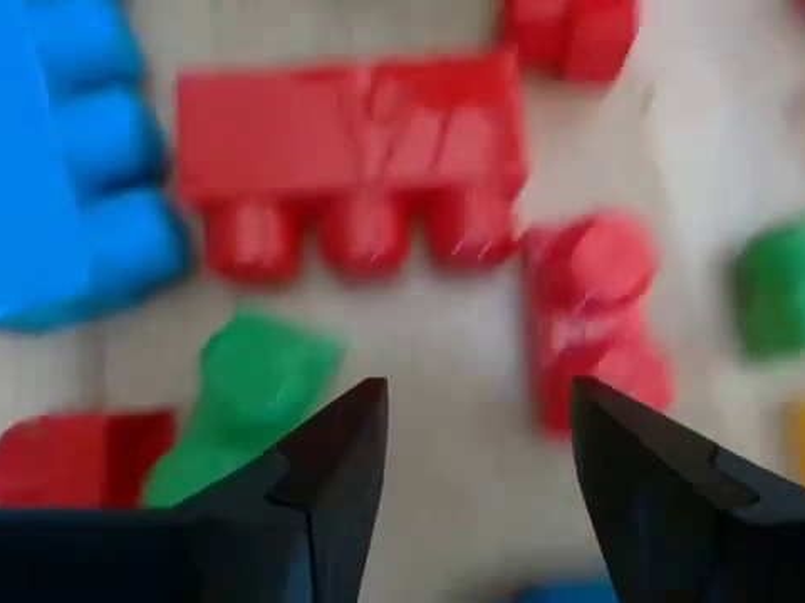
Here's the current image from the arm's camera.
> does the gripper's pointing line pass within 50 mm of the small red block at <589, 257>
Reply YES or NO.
YES.
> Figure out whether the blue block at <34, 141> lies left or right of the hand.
left
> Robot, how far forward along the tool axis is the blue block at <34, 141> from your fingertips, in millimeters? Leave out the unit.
54
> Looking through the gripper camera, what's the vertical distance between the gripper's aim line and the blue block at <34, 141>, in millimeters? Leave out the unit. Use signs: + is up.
46
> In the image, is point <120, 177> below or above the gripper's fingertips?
Above.
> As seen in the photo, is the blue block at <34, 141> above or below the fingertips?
Above.
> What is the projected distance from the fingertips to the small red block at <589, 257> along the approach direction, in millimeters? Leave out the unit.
34
